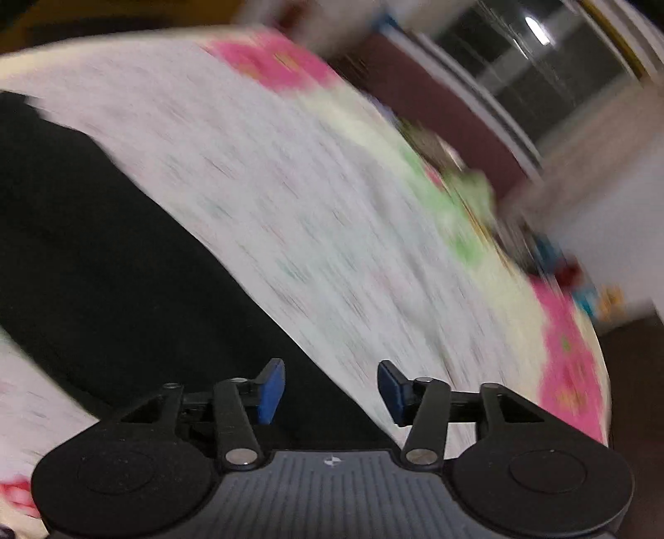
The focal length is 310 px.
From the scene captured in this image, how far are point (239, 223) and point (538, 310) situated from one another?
36.20 inches

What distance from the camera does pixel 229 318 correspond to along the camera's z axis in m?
0.27

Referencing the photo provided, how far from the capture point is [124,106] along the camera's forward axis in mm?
329

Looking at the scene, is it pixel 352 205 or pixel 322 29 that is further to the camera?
pixel 322 29

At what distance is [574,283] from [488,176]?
0.88 meters

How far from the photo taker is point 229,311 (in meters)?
0.28

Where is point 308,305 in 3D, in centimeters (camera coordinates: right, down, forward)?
(-3.1, 1.9, 37.2)

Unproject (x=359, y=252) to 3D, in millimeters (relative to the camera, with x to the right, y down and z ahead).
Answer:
(40, -60, 490)

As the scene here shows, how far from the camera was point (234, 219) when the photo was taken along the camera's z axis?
0.36m

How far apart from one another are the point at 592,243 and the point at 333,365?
2.24 m

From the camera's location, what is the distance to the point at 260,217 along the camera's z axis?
39.5 centimetres

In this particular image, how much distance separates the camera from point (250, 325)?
0.28 m

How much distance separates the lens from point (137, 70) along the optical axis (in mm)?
383

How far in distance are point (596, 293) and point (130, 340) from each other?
76.19 inches

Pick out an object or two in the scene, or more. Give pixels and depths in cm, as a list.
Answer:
- sheet [332,187]: 53.4 cm
- dark headboard [436,108]: 167.5 cm
- pants [104,270]: 21.7 cm

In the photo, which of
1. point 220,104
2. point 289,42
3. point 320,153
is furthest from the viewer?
point 289,42

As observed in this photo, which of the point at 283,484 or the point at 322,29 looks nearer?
the point at 283,484

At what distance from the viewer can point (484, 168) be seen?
5.670 ft
